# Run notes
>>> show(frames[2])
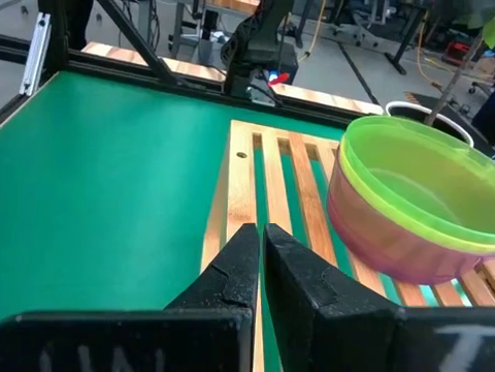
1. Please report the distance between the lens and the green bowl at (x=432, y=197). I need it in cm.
26.1 cm
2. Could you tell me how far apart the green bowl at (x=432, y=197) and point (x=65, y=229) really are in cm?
37.0 cm
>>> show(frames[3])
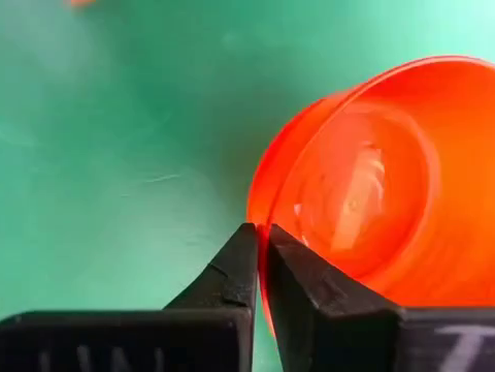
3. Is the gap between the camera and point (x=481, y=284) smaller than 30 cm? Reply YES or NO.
YES
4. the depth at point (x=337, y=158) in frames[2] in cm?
22.4 cm
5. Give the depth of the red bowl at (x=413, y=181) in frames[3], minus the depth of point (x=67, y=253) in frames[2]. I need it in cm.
-19.5 cm
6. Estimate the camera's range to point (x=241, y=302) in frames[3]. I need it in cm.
6.0 cm
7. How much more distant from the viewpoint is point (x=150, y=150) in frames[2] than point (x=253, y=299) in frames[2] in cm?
46.9 cm
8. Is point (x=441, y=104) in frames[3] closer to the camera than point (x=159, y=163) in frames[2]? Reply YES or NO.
YES
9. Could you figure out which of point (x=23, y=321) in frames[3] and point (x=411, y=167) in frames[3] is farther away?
point (x=411, y=167) in frames[3]
